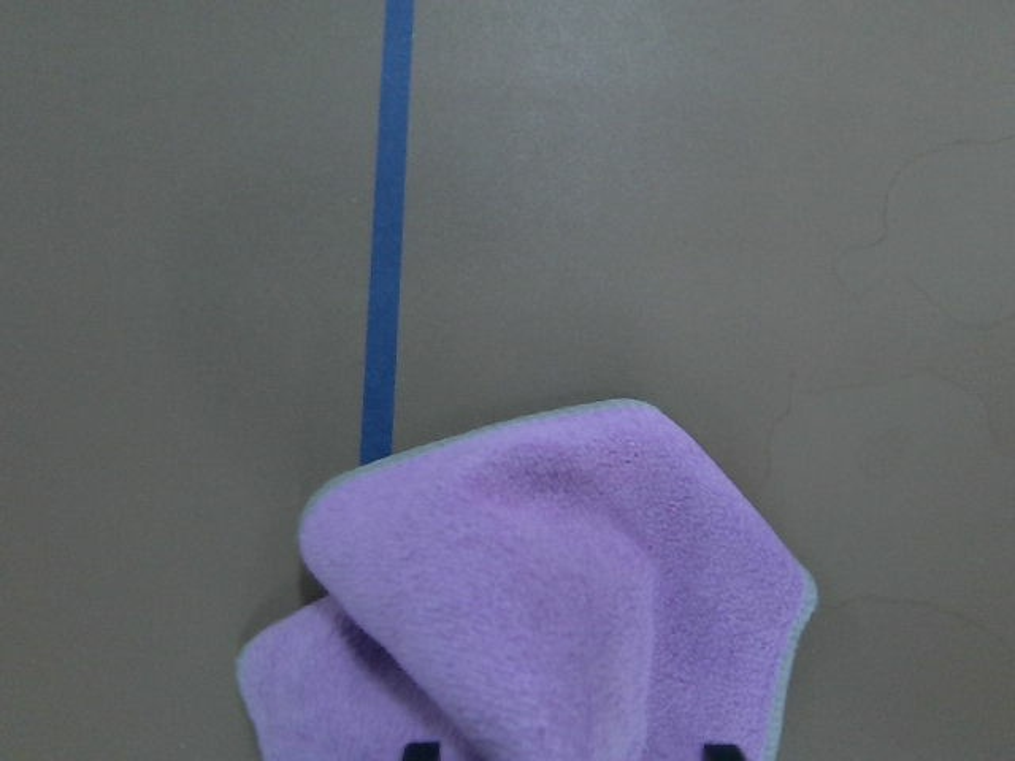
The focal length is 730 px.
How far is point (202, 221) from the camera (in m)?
0.240
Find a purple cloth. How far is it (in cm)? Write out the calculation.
Position in the image: (562, 587)
Edges: (321, 581), (809, 581)
Span in pixels = 809 - 321 = 488 px
True span ≈ 13.8 cm
Distance = focal length × true span / span in pixels = 730 × 13.8 / 488 = 20.6 cm
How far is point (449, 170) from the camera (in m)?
0.248
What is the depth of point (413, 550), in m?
0.190
